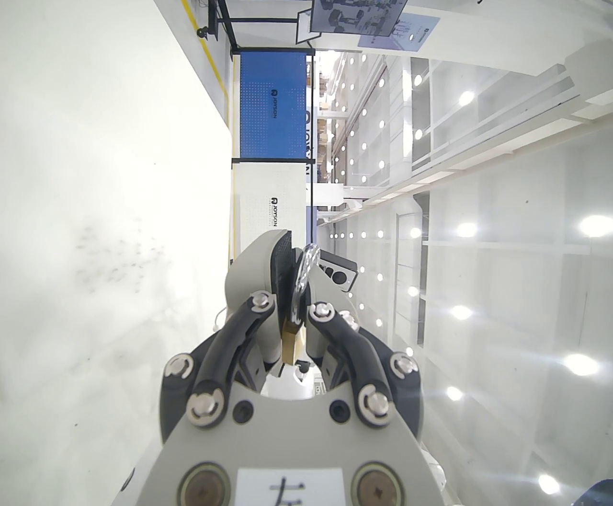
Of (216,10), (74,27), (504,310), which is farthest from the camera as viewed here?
(504,310)

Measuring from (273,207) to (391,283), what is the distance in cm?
405.7

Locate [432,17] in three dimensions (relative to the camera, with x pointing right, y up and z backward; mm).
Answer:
(1450, 2540, -2233)

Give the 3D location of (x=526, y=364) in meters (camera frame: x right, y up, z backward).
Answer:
(3.553, -1.734, -3.277)

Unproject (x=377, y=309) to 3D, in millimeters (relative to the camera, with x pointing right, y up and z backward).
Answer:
(2183, -1530, -6239)

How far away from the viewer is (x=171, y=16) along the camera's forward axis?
143.1cm

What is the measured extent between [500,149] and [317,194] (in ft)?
11.420

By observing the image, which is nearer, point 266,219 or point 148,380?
point 148,380

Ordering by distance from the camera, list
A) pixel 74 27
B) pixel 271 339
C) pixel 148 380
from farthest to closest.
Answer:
1. pixel 148 380
2. pixel 74 27
3. pixel 271 339

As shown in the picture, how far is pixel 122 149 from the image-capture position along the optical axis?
0.236m

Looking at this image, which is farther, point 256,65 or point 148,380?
point 256,65

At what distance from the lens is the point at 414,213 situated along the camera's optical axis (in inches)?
204.40

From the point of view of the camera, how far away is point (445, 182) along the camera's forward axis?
448.6 centimetres

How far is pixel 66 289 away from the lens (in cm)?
17.8

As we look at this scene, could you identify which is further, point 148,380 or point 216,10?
point 216,10

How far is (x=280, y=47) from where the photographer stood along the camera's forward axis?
9.341ft

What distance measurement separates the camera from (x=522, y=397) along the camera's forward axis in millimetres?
3296

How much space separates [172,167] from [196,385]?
36.6 cm

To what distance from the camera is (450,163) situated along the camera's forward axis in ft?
12.974

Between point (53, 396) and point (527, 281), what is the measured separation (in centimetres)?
486.8

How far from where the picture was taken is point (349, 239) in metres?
7.326

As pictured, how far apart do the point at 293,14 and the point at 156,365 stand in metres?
3.357

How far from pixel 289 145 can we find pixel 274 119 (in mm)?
389
